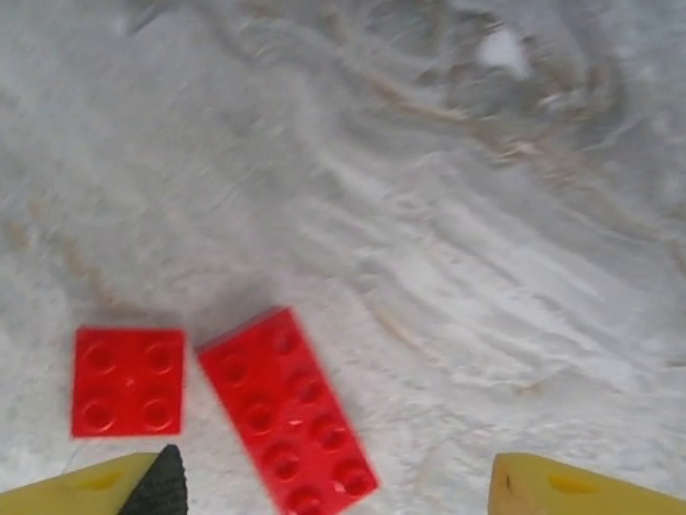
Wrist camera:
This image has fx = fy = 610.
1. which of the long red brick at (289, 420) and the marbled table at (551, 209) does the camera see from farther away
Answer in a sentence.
The farther one is the marbled table.
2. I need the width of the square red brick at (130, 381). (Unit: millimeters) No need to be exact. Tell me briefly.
Maybe 30 mm.
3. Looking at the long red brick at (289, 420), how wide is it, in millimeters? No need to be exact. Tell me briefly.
31 mm or so.
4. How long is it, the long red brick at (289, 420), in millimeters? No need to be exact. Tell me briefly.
Approximately 64 mm.
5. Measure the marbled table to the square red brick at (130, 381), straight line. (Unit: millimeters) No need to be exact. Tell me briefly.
About 164 mm apart.
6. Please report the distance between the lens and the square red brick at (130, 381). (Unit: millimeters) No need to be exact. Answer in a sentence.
It's roughly 175 mm from the lens.
